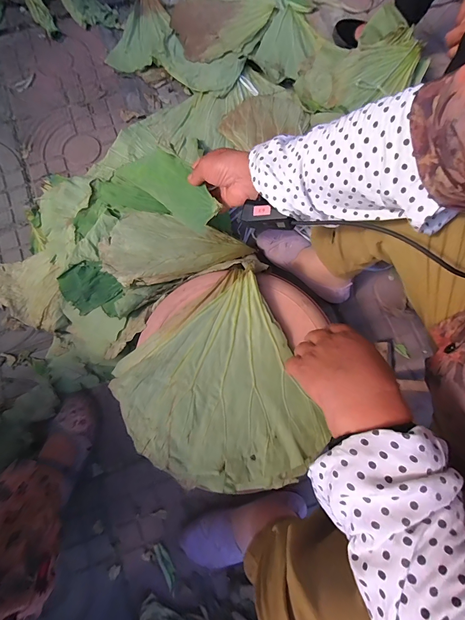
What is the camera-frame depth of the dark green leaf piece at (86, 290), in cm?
68.6
